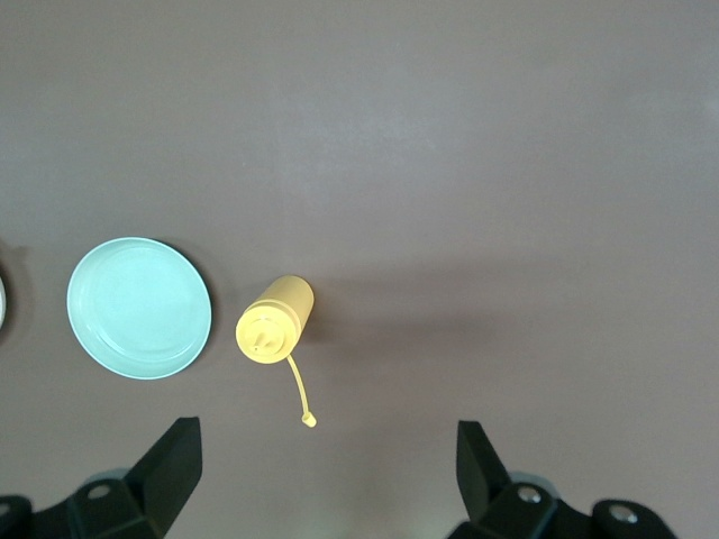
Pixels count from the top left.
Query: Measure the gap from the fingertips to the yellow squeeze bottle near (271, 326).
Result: 11.0 inches
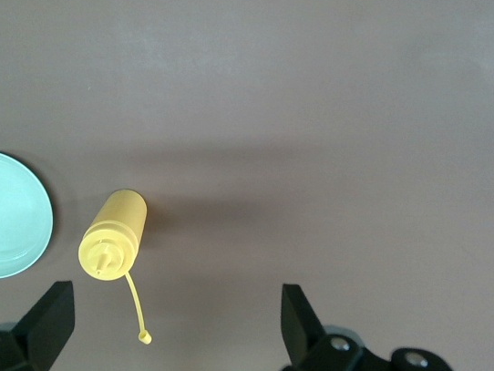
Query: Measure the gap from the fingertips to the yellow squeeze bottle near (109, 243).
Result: 9.3 inches
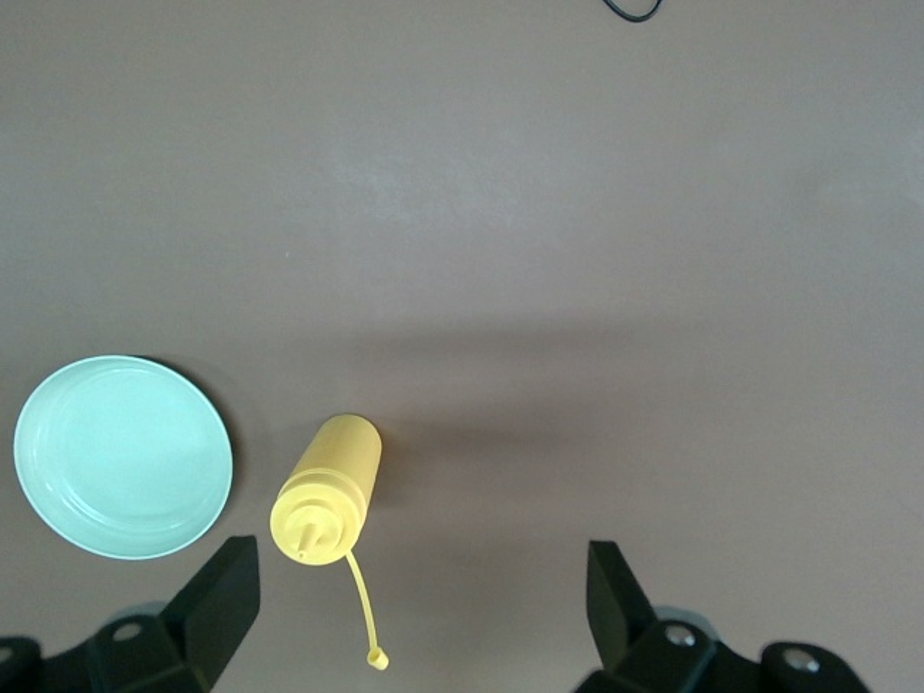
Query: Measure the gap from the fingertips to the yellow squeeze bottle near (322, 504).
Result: 9.3 inches
